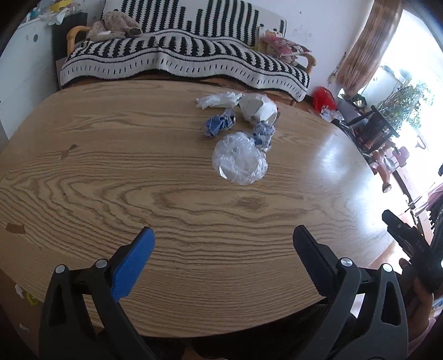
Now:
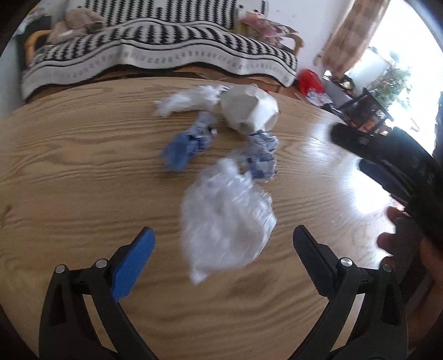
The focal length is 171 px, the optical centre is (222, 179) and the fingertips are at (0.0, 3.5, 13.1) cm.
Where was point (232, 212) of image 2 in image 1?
[241, 151]
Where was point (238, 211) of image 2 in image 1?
[244, 151]
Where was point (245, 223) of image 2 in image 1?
[248, 157]
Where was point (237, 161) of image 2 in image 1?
[247, 133]
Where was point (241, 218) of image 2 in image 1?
[245, 154]
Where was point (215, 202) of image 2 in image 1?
[231, 147]
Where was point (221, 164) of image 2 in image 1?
[238, 132]
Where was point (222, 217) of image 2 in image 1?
[235, 153]
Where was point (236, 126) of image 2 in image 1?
[249, 118]
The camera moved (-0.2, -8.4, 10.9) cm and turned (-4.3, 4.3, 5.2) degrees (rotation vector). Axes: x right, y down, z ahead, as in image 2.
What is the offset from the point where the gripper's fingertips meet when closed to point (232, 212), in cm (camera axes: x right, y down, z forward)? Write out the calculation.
In image 1: (241, 151)
Lens distortion: small
With the camera's turn undone = (241, 151) rotated by (4.3, -4.3, -5.2) degrees = (225, 137)
Shift in y = 137 − 212 = -75 px
Pixels from centre = 137 − 179 = -42 px
Depth = (focal length × move down − pixels from centre × move ahead) ÷ shift = (171 × (-8.4) − (-42) × 10.9) ÷ (-75) = (-1436.4 − (-457.8)) ÷ (-75) = -978.6 ÷ (-75) = 13.0 cm
Right of the camera = (x − centre x) × depth ÷ focal length = (232 − 222) × 13.0 ÷ 171 = 0.8 cm
Down from the camera = (y − centre y) × depth ÷ focal length = (212 − 179) × 13.0 ÷ 171 = 2.5 cm
Offset = (right, down, depth) − fingertips = (0.8, 2.5, 13.0) − (0.0, 3.5, 13.1) = (0.8, -1.0, -0.1) cm
Between the fingers? yes
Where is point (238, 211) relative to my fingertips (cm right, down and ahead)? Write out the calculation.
In image 1: (244, 151)
Lens distortion: small
With the camera's turn undone = (244, 151) rotated by (4.3, -4.3, -5.2) degrees = (228, 137)
Shift in y = 137 − 211 = -74 px
Pixels from centre = 137 − 179 = -42 px
Depth = (focal length × move down − pixels from centre × move ahead) ÷ shift = (171 × (-8.4) − (-42) × 10.9) ÷ (-74) = (-1436.4 − (-457.8)) ÷ (-74) = -978.6 ÷ (-74) = 13.2 cm
Right of the camera = (x − centre x) × depth ÷ focal length = (238 − 222) × 13.2 ÷ 171 = 1.2 cm
Down from the camera = (y − centre y) × depth ÷ focal length = (211 − 179) × 13.2 ÷ 171 = 2.5 cm
Offset = (right, down, depth) − fingertips = (1.2, 2.5, 13.2) − (0.0, 3.5, 13.1) = (1.2, -1.0, 0.1) cm
Between the fingers? yes
